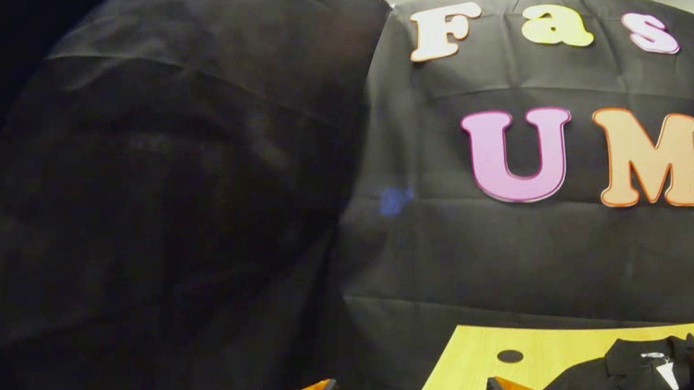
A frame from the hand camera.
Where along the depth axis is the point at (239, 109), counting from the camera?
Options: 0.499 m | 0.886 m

0.499 m

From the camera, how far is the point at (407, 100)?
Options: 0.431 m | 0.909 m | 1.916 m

0.909 m

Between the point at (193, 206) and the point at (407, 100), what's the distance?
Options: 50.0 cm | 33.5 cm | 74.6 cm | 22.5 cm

74.6 cm

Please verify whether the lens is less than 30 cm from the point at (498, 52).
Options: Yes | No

No

